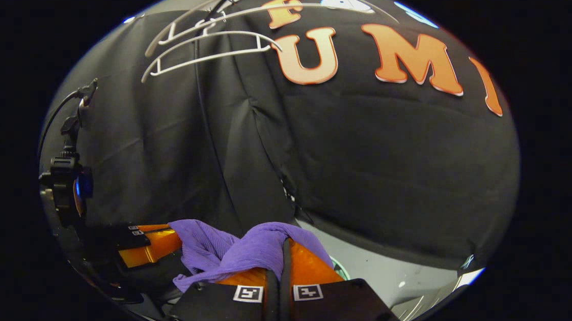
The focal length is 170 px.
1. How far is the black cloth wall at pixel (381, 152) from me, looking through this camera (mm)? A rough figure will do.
576mm.
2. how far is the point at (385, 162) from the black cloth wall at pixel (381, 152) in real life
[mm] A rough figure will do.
49mm.
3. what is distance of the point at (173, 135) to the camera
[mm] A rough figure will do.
626mm.
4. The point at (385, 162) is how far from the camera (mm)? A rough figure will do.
582mm.
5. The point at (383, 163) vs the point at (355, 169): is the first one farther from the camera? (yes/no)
No.
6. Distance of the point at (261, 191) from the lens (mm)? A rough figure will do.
935mm.
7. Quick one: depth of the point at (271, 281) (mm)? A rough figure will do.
68mm.
